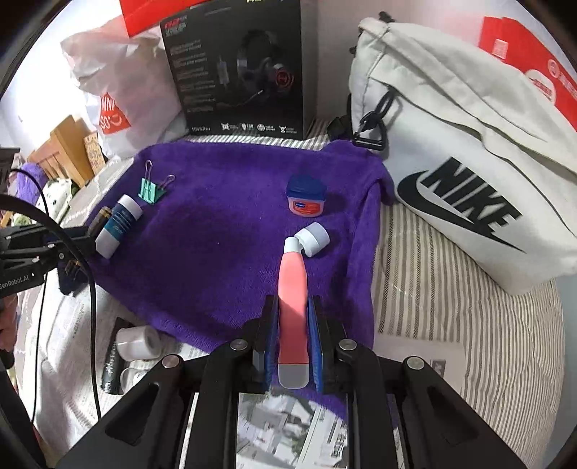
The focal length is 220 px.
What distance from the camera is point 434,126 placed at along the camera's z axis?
139 mm

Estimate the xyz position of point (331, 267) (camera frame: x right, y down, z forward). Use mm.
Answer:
(32, 18, 184)

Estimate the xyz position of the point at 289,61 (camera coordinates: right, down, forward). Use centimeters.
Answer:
(-0.5, -22.5, 20.1)

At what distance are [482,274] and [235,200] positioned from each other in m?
0.29

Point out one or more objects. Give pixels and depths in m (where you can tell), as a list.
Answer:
- towel (234, 224): 0.215 m
- newspaper (65, 342)
- small pink jar (307, 198): 0.193 m
- pink tube (293, 288): 0.121 m
- small white plug (316, 239): 0.176 m

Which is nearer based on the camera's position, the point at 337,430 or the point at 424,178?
the point at 337,430

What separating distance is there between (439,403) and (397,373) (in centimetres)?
2.1

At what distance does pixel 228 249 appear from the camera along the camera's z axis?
0.654ft

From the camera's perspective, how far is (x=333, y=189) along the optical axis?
0.739ft

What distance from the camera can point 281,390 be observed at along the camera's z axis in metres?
0.14

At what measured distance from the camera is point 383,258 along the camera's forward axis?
19.4 centimetres

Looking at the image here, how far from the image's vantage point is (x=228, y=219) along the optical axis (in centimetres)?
21.8

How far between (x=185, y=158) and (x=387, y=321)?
0.30 metres

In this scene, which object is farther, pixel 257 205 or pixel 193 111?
pixel 193 111

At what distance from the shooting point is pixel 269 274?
184 mm

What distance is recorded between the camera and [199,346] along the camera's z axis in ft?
0.40

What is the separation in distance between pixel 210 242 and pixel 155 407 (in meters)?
0.17

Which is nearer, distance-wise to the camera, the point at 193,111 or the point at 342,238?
the point at 342,238
